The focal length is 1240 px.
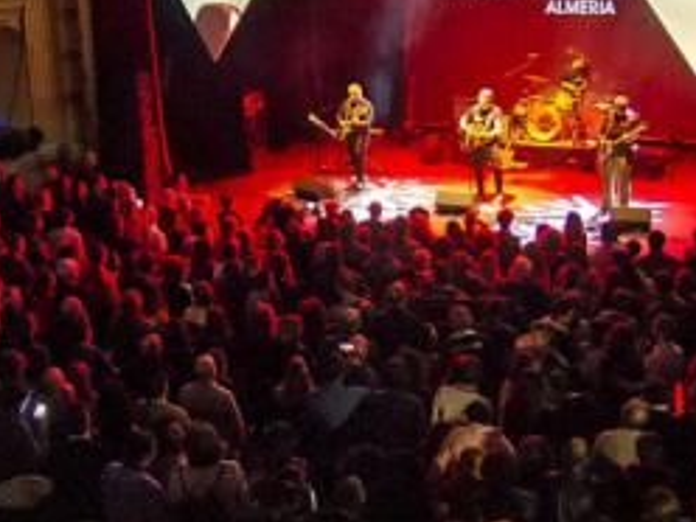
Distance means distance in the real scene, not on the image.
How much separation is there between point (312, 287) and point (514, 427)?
11.3 ft

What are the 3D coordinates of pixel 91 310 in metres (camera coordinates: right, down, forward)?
(-2.22, 0.43, 10.79)

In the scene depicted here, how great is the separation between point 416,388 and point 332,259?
274cm

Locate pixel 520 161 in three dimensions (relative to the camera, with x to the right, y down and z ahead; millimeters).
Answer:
(2915, -1658, 21116)

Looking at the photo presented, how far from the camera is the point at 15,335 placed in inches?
392

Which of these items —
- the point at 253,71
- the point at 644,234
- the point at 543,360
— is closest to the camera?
the point at 543,360

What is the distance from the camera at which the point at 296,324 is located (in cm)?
948

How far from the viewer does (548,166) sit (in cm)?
2109

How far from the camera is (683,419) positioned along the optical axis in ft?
24.8

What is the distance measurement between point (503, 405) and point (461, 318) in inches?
56.3

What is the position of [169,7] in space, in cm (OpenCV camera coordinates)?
(-284, -403, 2030)

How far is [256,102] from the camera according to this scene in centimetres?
2284

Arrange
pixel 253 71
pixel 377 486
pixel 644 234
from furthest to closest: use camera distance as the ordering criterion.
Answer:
pixel 253 71
pixel 644 234
pixel 377 486

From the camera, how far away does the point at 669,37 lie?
2064 cm

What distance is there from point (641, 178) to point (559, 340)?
1169 cm

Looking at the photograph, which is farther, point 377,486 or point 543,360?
point 543,360

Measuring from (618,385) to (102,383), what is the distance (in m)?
3.57

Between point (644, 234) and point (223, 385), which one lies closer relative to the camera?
point (223, 385)

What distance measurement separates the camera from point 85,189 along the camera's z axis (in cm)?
1515

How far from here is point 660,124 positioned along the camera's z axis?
69.5ft

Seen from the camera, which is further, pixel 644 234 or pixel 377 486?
pixel 644 234

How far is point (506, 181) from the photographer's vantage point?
20.3 meters

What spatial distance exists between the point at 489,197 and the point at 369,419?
11466 millimetres
